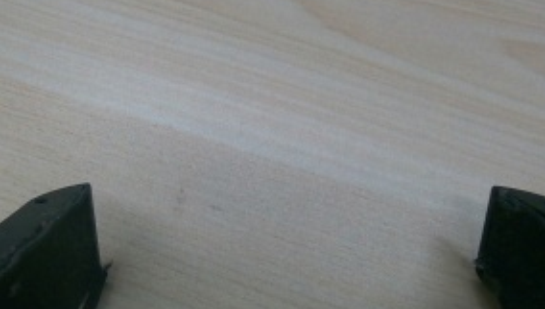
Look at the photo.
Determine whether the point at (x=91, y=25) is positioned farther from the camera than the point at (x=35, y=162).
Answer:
yes
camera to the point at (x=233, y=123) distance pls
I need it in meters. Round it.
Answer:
0.12
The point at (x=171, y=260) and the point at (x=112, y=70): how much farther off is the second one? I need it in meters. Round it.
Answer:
0.03
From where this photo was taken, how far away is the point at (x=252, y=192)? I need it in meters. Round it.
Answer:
0.11
